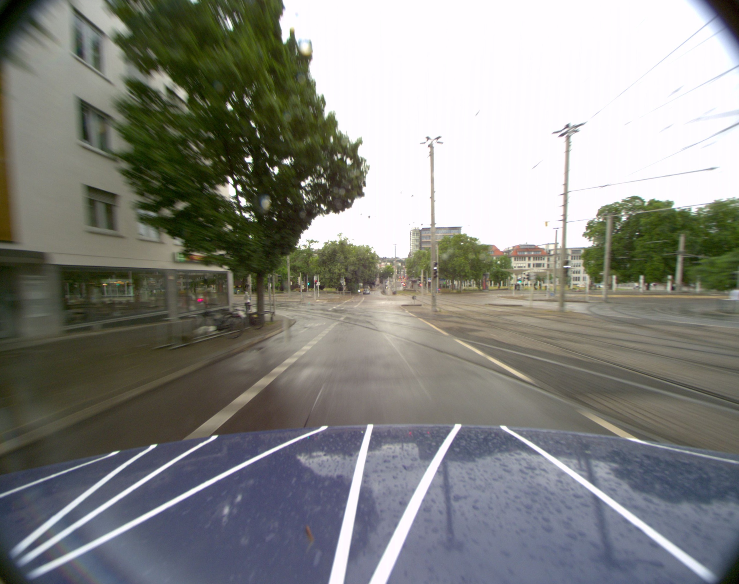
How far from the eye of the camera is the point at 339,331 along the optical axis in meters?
10.9

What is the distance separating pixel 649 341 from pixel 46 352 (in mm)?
16733

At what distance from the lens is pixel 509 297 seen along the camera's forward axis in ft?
133

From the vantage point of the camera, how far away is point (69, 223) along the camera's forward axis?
30.2 feet

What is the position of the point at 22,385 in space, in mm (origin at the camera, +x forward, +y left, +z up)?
(4645, 6236, -1616)

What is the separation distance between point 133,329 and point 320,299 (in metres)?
27.0

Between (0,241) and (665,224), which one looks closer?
(0,241)

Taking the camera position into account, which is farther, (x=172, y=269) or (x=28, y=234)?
(x=172, y=269)

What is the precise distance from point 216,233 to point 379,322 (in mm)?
7853

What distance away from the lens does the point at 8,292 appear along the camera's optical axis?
790 cm

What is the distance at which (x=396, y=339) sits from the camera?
8.12 metres

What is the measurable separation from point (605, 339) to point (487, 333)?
10.5ft

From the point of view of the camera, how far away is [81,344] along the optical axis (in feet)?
27.6

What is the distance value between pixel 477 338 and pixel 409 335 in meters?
2.19

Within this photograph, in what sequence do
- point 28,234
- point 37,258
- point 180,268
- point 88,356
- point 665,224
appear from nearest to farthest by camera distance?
1. point 88,356
2. point 37,258
3. point 28,234
4. point 180,268
5. point 665,224

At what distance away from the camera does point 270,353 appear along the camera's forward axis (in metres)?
7.41

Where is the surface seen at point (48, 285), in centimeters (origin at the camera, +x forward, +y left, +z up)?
(866, 1075, 30)

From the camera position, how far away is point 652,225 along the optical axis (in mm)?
57594

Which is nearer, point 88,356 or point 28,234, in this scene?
point 88,356

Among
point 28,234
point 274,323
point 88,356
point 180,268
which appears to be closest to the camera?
point 88,356

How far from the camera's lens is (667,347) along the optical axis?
21.4ft

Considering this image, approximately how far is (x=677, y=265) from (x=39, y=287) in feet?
284

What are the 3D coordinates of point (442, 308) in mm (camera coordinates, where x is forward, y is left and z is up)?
(21217, -5827, -1106)
